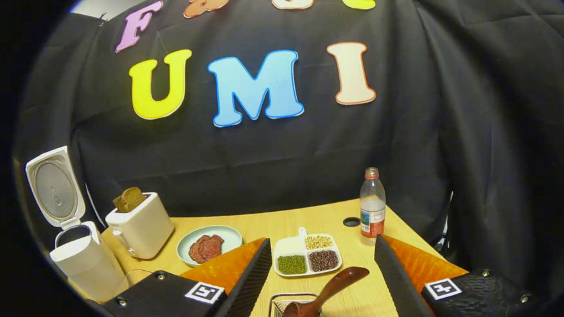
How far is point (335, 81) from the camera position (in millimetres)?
717

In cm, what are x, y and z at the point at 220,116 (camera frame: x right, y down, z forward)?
(-24.8, -18.2, 77.0)

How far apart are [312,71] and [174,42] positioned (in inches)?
26.63

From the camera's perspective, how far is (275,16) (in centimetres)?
68.5

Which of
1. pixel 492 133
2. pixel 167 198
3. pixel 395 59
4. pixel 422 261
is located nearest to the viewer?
pixel 422 261

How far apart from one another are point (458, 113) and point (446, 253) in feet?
2.144

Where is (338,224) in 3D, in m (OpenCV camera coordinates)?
(0.155, 0.218, 0.545)

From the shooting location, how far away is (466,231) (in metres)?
0.463

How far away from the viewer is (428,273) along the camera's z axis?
7.0 cm

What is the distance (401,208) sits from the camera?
71.6cm

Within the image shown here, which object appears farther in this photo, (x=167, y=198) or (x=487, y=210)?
(x=167, y=198)

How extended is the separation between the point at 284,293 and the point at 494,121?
78.8 cm

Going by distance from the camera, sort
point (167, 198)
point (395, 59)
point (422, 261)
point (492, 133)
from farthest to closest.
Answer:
point (167, 198) → point (395, 59) → point (492, 133) → point (422, 261)

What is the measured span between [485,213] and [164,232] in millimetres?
1054

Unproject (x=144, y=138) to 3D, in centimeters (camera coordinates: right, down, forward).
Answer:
(-64.2, -9.6, 79.2)

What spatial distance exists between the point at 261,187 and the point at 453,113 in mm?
791

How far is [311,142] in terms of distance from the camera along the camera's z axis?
76.5 centimetres

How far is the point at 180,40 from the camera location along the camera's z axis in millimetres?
712

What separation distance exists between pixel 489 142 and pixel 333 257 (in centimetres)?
61.2

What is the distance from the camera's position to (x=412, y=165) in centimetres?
68.0

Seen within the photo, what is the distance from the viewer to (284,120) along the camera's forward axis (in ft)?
2.489

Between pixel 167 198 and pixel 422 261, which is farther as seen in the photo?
pixel 167 198
